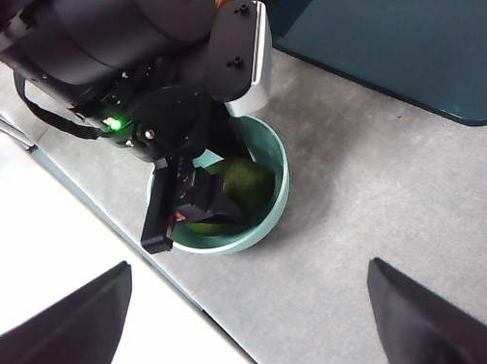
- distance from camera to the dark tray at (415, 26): 0.392 meters
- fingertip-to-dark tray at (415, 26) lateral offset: right by 0.149 meters
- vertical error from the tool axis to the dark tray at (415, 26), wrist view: up by 0.050 meters
